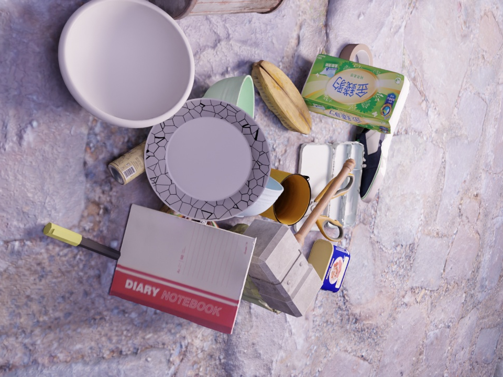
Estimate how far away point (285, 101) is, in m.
0.910
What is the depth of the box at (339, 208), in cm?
109.3
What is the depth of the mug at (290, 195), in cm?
93.7
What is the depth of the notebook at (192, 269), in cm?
74.1
